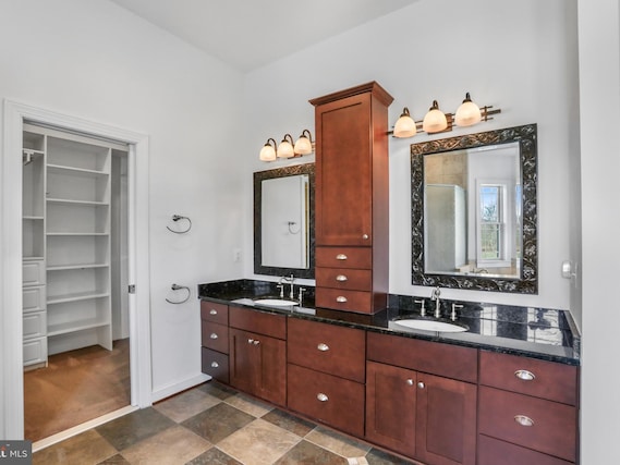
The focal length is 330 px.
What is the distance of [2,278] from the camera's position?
1.83 meters

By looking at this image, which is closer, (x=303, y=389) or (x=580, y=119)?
(x=580, y=119)

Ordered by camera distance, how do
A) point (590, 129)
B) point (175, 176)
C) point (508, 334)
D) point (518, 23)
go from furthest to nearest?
point (175, 176) → point (518, 23) → point (508, 334) → point (590, 129)

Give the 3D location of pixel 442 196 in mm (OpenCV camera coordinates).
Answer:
(894, -242, 2223)

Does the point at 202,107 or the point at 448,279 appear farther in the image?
the point at 202,107

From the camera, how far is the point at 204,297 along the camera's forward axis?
9.33 ft

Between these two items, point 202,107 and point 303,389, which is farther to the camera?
point 202,107

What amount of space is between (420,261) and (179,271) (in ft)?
6.32

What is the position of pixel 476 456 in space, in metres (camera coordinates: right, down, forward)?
(0.80, 1.08, 1.59)

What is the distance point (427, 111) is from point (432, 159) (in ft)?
1.10

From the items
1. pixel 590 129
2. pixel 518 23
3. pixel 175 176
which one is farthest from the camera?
pixel 175 176

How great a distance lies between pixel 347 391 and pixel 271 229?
62.1 inches

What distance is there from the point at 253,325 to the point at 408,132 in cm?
178

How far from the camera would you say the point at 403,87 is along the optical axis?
2.38 meters

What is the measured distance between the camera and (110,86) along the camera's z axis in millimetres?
2318

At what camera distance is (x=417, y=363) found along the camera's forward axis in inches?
69.2

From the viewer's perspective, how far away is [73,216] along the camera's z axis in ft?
10.8

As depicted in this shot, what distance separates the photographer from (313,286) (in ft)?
9.24

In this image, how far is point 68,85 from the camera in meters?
2.10

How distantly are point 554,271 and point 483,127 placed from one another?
3.11 feet

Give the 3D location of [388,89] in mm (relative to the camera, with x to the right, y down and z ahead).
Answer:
(582, -1061, 2449)

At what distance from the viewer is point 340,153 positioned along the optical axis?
2.28m

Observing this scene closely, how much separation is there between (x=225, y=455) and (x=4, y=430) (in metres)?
1.24
